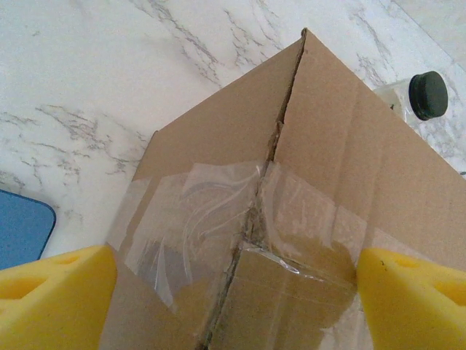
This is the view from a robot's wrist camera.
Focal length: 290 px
1. Approach-axis distance from fingertips to the blue phone located at <28, 220>, please. Give it in cm. Leave out the unit.
6.8
2. Straight-line distance, gripper fingertips to the box located at <259, 195> (cm)? Leave out the unit.
3.3
3. The blue phone located at <28, 220>: left or right of the hand?
left
